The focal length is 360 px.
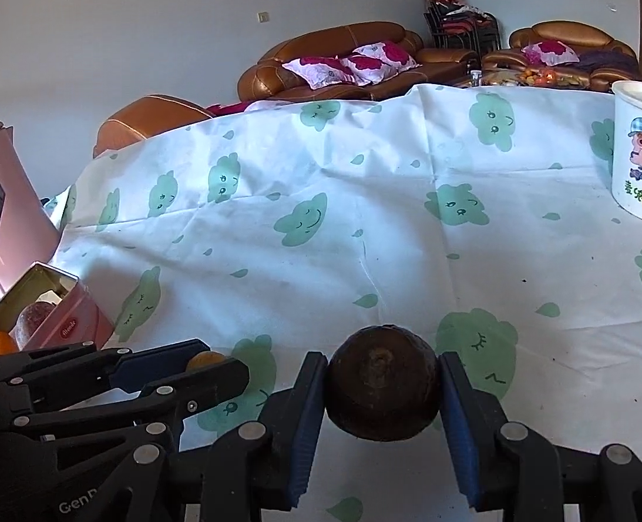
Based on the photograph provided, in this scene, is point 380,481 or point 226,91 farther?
point 226,91

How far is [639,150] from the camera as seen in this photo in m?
0.171

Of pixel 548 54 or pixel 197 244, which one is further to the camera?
pixel 548 54

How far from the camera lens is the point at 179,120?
1214 millimetres

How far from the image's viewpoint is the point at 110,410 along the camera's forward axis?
10.3 centimetres

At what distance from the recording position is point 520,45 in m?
2.802

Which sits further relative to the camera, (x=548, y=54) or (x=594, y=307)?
(x=548, y=54)

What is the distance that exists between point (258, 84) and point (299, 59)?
0.353 m

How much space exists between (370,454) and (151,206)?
0.384 m

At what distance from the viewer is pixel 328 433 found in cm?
14.6

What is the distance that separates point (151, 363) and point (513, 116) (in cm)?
34.6

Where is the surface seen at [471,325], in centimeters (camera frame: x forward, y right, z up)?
(15.9, 7.1, -3.1)

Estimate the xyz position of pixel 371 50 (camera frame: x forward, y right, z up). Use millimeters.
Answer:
(2645, 361, 1774)

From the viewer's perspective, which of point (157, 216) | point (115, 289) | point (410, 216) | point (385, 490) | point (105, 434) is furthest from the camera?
point (157, 216)

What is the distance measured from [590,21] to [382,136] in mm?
4103

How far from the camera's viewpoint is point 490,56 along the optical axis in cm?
270.4

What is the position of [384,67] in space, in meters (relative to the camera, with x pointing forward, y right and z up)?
(2.504, 0.445, 1.520)

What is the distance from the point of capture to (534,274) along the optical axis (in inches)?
7.26

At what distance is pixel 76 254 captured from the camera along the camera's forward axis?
353 mm

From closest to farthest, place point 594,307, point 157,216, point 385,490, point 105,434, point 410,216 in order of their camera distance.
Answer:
point 105,434
point 385,490
point 594,307
point 410,216
point 157,216

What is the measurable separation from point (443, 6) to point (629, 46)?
2.108 metres

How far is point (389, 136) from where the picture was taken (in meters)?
0.321

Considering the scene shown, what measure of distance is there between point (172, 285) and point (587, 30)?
3987 millimetres
